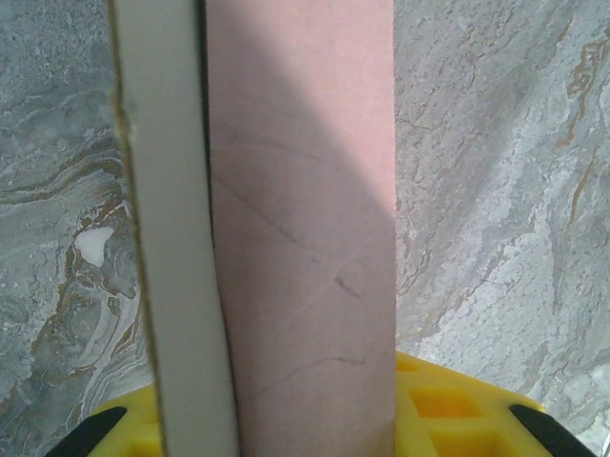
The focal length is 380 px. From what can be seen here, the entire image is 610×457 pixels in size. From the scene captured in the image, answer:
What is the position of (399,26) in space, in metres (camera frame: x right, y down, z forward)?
(0.045, -0.101, 0.185)

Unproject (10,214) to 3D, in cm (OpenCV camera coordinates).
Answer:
(-15.6, -0.8, 19.4)

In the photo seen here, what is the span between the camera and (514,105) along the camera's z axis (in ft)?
0.61

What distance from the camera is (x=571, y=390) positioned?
0.19 meters

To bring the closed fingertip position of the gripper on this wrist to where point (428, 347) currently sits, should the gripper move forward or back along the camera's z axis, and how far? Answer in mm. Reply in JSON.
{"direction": "forward", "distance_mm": 101}

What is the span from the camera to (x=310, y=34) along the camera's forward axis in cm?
5.9

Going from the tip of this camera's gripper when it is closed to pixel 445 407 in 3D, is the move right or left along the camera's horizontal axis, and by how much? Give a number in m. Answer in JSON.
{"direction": "right", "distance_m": 0.025}

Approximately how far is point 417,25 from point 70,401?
0.27m

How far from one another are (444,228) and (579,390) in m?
0.11

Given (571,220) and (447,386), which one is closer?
(447,386)

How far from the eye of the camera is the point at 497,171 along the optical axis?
0.19 m

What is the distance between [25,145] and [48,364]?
0.12 metres

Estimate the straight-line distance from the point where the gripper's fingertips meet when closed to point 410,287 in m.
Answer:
0.11

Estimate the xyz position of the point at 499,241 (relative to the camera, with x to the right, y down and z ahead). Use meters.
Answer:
(0.097, 0.006, 0.190)

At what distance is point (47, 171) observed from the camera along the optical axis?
192 mm

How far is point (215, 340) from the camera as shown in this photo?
5.7 cm

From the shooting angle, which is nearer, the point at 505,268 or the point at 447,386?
the point at 447,386

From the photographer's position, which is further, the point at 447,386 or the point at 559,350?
the point at 559,350

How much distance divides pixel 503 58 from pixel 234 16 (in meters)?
0.18

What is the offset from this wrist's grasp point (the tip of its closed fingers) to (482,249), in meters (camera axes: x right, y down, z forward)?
(0.087, -0.024, 0.098)

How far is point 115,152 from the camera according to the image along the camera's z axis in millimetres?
191

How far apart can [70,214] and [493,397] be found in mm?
206

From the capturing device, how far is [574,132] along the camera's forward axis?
186mm

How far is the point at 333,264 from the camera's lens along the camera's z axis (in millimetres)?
61

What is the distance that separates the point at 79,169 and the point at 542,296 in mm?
249
